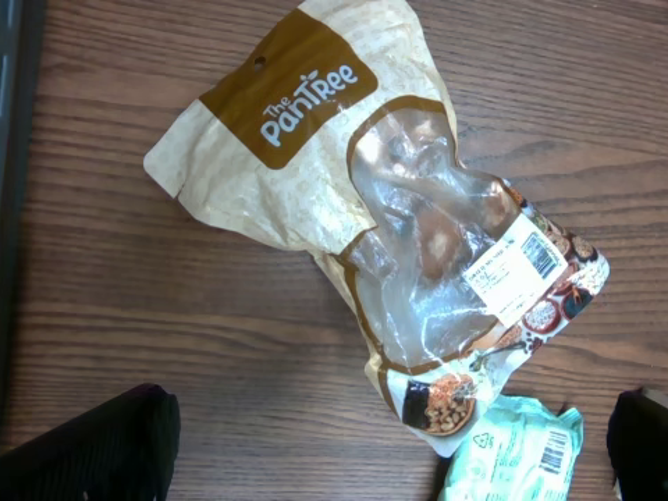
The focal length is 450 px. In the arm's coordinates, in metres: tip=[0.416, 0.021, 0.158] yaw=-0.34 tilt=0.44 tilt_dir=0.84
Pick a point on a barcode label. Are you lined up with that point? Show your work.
Barcode label: pixel (557, 444)
Going straight down, the gripper lands at: (337, 295)
Error right in the image ≈ 0.128 m
Error up in the image ≈ -0.087 m
Image right, in the arm's axes = (cos(yaw), sin(yaw)) = (cos(-0.34), sin(-0.34)) = (0.943, -0.333)
Image up, in the arm's axes = (-sin(yaw), cos(yaw)) = (0.333, 0.943)
Move = error right * image right + error up * image up = 0.128 * (0.943, -0.333) + (-0.087) * (0.333, 0.943) = (0.092, -0.125) m
Goal = tip + move = (0.416, 0.021) + (0.092, -0.125) = (0.508, -0.104) m
Distance to move = sqrt(0.092^2 + (-0.125)^2) = 0.155 m
Lined up (within 0.02 m)? 0.155 >= 0.02, so no
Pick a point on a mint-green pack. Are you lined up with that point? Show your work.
Mint-green pack: pixel (519, 450)
Going straight down, the gripper lands at: (337, 295)
Error right in the image ≈ 0.103 m
Error up in the image ≈ -0.088 m
Image right, in the arm's axes = (cos(yaw), sin(yaw)) = (cos(-0.34), sin(-0.34)) = (0.943, -0.333)
Image up, in the arm's axes = (-sin(yaw), cos(yaw)) = (0.333, 0.943)
Move = error right * image right + error up * image up = 0.103 * (0.943, -0.333) + (-0.088) * (0.333, 0.943) = (0.068, -0.117) m
Goal = tip + move = (0.416, 0.021) + (0.068, -0.117) = (0.484, -0.096) m
Distance to move = sqrt(0.068^2 + (-0.117)^2) = 0.135 m
Lined up (within 0.02 m)? 0.135 >= 0.02, so no
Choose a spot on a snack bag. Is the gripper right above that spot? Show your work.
Snack bag: pixel (302, 159)
Going straight down, the gripper lands at: (337, 295)
Error right in the image ≈ -0.019 m
Error up in the image ≈ 0.069 m
Image right, in the arm's axes = (cos(yaw), sin(yaw)) = (cos(-0.34), sin(-0.34)) = (0.943, -0.333)
Image up, in the arm's axes = (-sin(yaw), cos(yaw)) = (0.333, 0.943)
Move = error right * image right + error up * image up = -0.019 * (0.943, -0.333) + 0.069 * (0.333, 0.943) = (0.005, 0.071) m
Goal = tip + move = (0.416, 0.021) + (0.005, 0.071) = (0.421, 0.092) m
Distance to move = sqrt(0.005^2 + 0.071^2) = 0.071 m
Lined up (within 0.02 m)? 0.071 >= 0.02, so no
